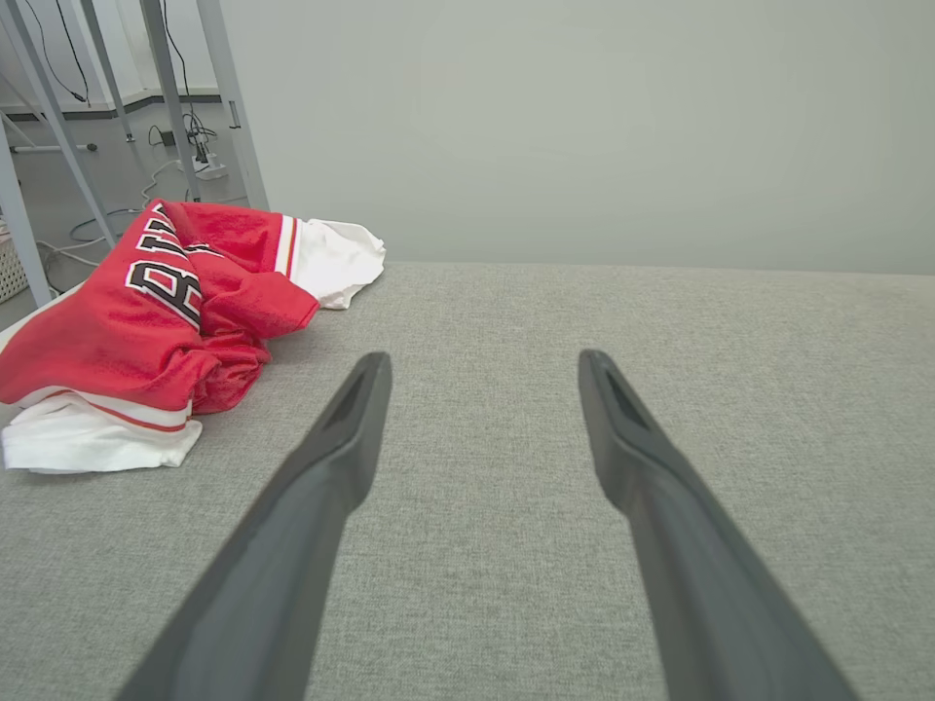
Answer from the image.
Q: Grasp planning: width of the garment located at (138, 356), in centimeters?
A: Maybe 10.9 centimeters.
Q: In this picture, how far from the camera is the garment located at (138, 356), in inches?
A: Around 9.6 inches.
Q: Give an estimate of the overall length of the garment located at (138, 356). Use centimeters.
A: Looks like 24.4 centimeters.
